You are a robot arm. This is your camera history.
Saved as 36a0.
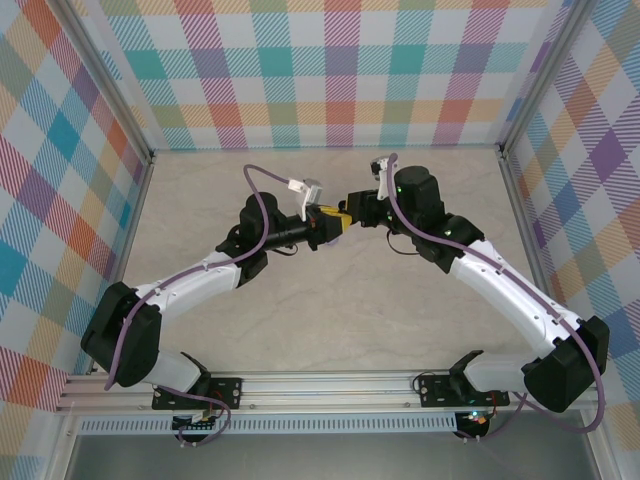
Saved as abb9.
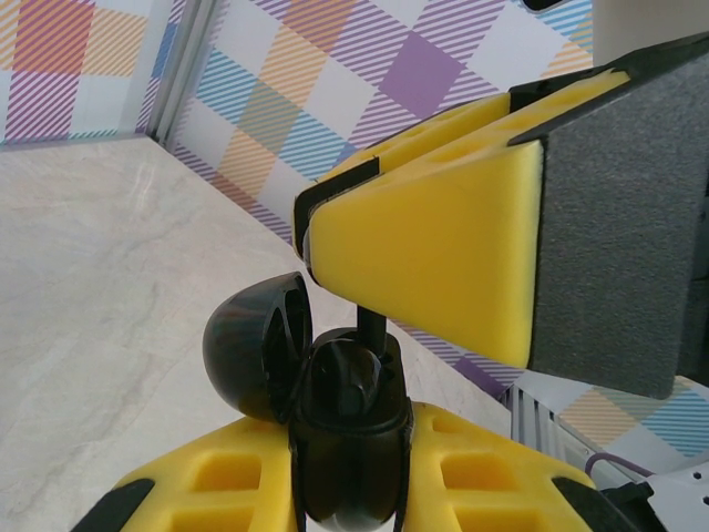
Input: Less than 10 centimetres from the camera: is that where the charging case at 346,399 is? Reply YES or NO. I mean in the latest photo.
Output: YES
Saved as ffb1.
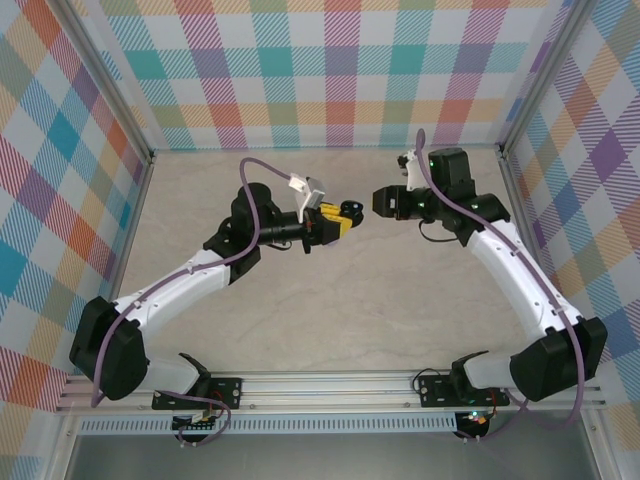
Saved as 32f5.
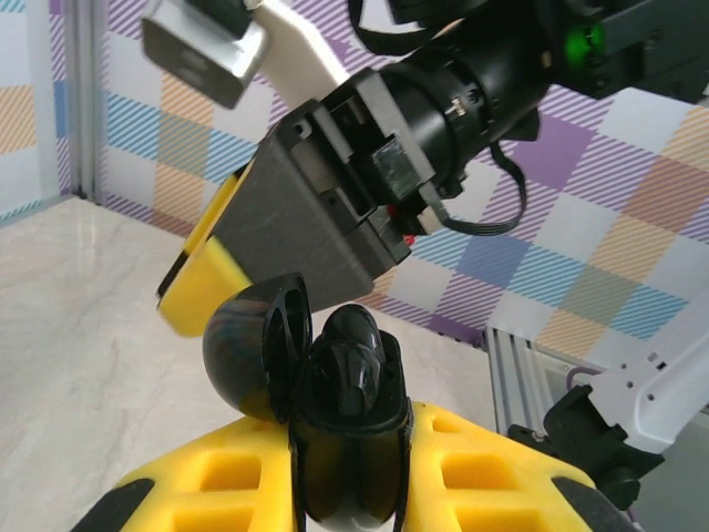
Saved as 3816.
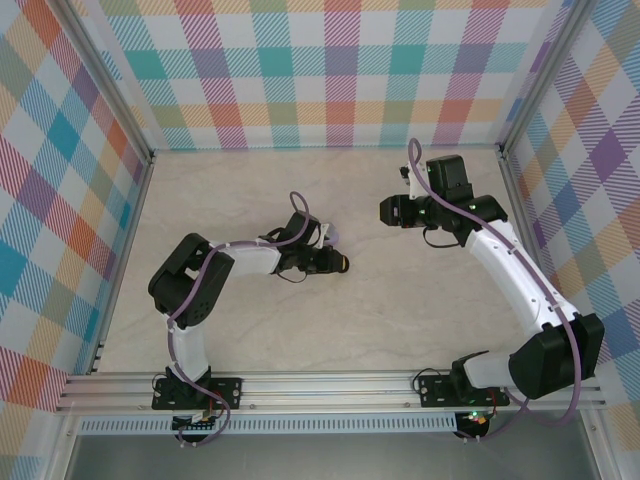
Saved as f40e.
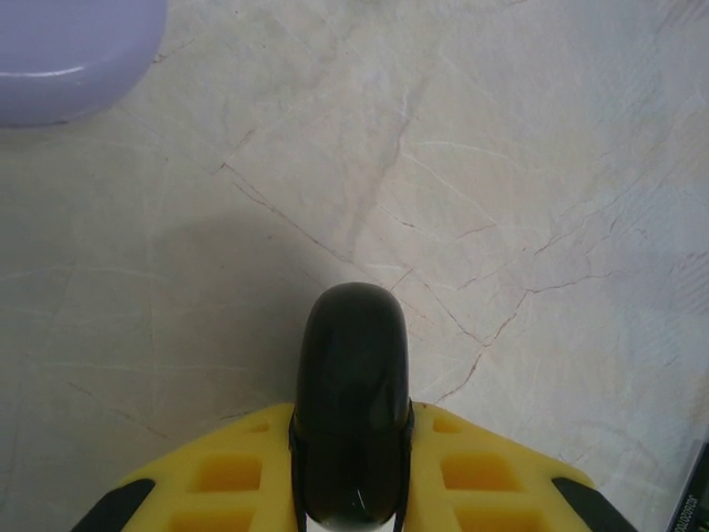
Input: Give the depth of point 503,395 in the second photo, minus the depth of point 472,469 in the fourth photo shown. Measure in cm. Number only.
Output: 63.9
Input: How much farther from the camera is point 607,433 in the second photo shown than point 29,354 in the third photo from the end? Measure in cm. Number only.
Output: 24.5
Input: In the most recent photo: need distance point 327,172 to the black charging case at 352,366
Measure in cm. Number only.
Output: 5.9
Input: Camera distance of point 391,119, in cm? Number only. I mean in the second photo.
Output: 63.6
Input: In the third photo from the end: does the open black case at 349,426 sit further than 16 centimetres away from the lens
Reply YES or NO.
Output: NO
